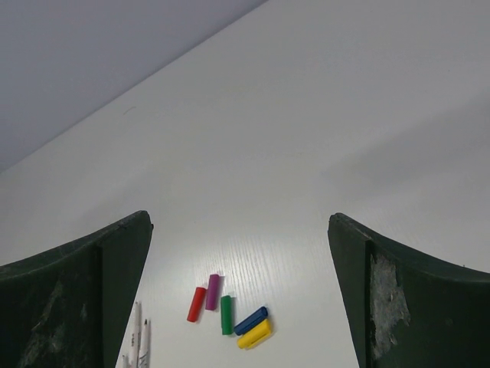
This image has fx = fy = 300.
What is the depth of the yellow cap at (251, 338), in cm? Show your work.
True size ≈ 4.1 cm
Edge pixels: (240, 347), (270, 325)
Size in the image = √((270 − 240)² + (347 − 325)²) = 37 px
Distance from the camera = focal length × true size ÷ size in the image = 300 × 4.1 ÷ 37 = 33.2 cm
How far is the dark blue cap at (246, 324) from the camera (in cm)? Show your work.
True size ≈ 4.3 cm
Edge pixels: (235, 333), (267, 310)
Size in the image = √((267 − 235)² + (333 − 310)²) = 39 px
Distance from the camera = focal length × true size ÷ size in the image = 300 × 4.3 ÷ 39 = 33.1 cm
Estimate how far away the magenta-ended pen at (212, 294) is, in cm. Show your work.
True size ≈ 4.1 cm
Edge pixels: (210, 309), (215, 274)
Size in the image = √((215 − 210)² + (309 − 274)²) = 35 px
Distance from the camera = focal length × true size ÷ size in the image = 300 × 4.1 ÷ 35 = 35.1 cm
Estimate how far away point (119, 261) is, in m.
0.115
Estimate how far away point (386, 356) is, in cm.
8.7
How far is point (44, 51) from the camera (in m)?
0.559
